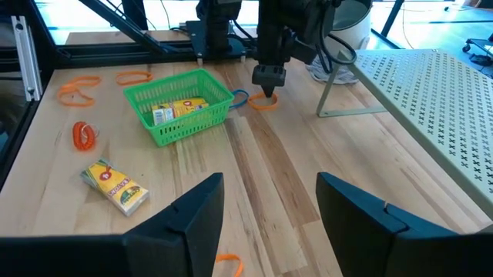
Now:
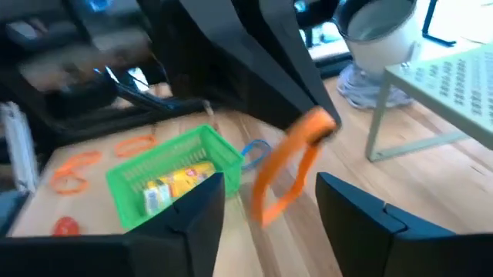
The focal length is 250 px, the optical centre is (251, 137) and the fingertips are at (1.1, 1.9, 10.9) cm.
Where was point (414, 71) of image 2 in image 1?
[362, 60]
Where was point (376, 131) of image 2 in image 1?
[325, 97]
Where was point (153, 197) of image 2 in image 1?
[159, 116]
